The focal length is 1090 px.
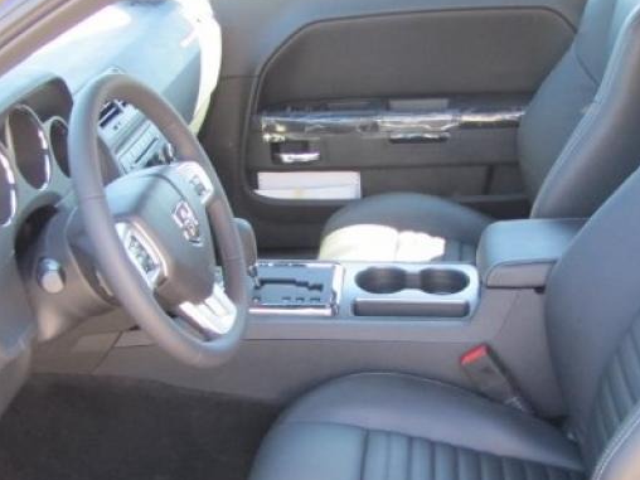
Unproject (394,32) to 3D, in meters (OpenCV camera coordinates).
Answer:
(0.22, -0.61, 3.26)

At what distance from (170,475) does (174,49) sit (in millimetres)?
1146

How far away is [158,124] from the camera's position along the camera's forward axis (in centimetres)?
165

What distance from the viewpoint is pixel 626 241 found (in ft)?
5.90

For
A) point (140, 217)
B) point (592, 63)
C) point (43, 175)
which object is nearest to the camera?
point (140, 217)

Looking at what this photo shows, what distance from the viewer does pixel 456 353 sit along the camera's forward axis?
212cm

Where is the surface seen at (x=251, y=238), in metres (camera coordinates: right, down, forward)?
(-0.13, 0.00, 2.10)

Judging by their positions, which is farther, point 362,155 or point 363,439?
point 362,155

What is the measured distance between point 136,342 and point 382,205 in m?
0.96

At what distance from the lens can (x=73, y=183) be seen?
4.51ft

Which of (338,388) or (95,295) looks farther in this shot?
(338,388)

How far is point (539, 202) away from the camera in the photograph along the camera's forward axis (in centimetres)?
245

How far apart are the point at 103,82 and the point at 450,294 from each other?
0.97m

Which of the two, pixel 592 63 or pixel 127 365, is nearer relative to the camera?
pixel 127 365

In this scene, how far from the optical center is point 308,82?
335 cm

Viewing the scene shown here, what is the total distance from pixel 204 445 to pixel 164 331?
0.90 metres

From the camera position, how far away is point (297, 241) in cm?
336

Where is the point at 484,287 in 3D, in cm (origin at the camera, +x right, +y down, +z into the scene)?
(33, 10, 215)

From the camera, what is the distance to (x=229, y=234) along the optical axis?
67.2 inches

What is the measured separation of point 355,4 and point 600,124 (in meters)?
1.12

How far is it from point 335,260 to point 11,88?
993mm

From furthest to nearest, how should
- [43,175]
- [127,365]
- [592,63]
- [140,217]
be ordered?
1. [592,63]
2. [127,365]
3. [43,175]
4. [140,217]

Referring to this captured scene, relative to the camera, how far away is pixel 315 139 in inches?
130
